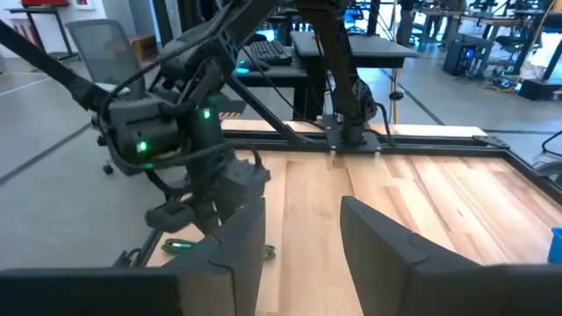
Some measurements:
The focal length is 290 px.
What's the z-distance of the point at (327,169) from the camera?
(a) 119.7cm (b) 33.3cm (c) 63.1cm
c
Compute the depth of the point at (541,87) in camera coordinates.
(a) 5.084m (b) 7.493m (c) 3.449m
c
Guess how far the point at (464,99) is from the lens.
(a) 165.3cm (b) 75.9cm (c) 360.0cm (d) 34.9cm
c
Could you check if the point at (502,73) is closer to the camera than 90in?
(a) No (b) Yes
a
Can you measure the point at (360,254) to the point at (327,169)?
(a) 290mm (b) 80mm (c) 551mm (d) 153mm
c
